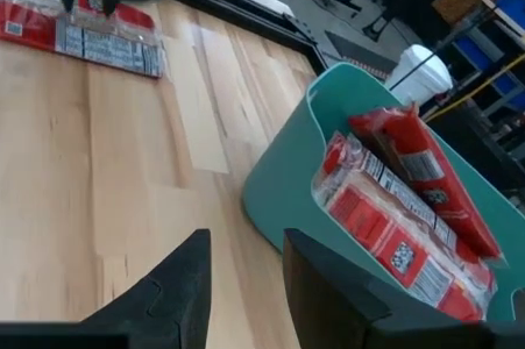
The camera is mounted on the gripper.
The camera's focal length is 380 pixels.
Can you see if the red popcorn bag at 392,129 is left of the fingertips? No.
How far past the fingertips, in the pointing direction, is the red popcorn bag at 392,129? 20.8 centimeters or so.
